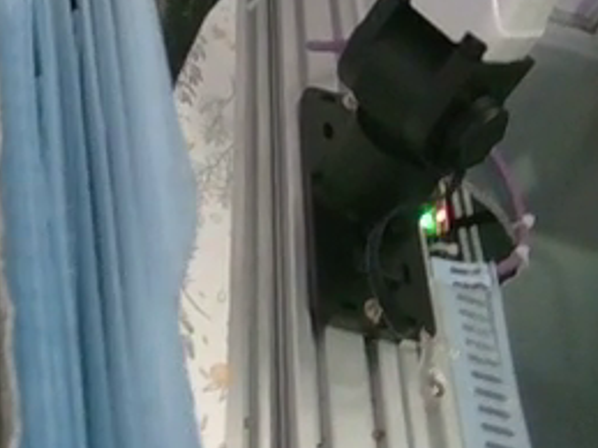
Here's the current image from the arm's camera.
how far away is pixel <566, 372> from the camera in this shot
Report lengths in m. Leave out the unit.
0.623

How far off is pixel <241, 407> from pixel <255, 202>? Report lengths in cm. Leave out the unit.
14.9

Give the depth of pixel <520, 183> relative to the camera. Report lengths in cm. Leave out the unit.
73.2

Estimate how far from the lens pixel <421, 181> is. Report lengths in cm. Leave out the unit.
60.2

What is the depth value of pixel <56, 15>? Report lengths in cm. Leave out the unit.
7.5

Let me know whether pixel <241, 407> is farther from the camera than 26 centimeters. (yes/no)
yes

